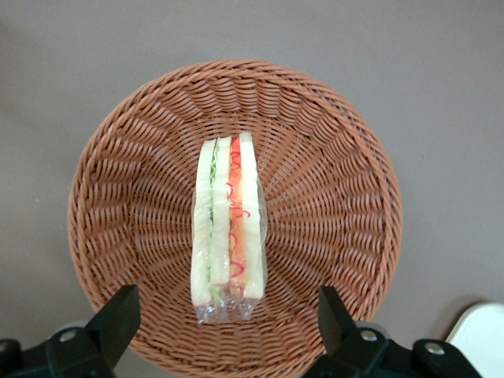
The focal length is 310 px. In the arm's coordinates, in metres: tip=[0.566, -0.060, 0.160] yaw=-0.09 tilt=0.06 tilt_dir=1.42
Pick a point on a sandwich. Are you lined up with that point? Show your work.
Sandwich: at (229, 228)
Where the gripper would land: (235, 266)
Gap right in the picture ≈ -0.005 m
Gap up in the picture ≈ 0.022 m
Picture right, in the arm's axes = (cos(yaw), sin(yaw)) = (cos(-0.09), sin(-0.09)) = (0.996, -0.090)
Picture up, in the arm's axes = (-sin(yaw), cos(yaw)) = (0.090, 0.996)
Move = gap right * picture right + gap up * picture up = -0.005 * (0.996, -0.090) + 0.022 * (0.090, 0.996) = (-0.003, 0.022) m
Goal = tip + move = (0.566, -0.060) + (-0.003, 0.022) = (0.563, -0.038) m
Distance to move = sqrt((-0.003)^2 + 0.022^2) = 0.022 m
Lined up (within 0.02 m)? 0.022 >= 0.02, so no
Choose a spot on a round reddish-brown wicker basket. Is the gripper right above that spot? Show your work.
Round reddish-brown wicker basket: at (331, 198)
Where the gripper would land: (235, 266)
Gap right in the picture ≈ 0.091 m
Gap up in the picture ≈ 0.031 m
Picture right, in the arm's axes = (cos(yaw), sin(yaw)) = (cos(-0.09), sin(-0.09)) = (0.996, -0.090)
Picture up, in the arm's axes = (-sin(yaw), cos(yaw)) = (0.090, 0.996)
Move = gap right * picture right + gap up * picture up = 0.091 * (0.996, -0.090) + 0.031 * (0.090, 0.996) = (0.093, 0.023) m
Goal = tip + move = (0.566, -0.060) + (0.093, 0.023) = (0.659, -0.037) m
Distance to move = sqrt(0.093^2 + 0.023^2) = 0.096 m
Lined up (within 0.02 m)? 0.096 >= 0.02, so no
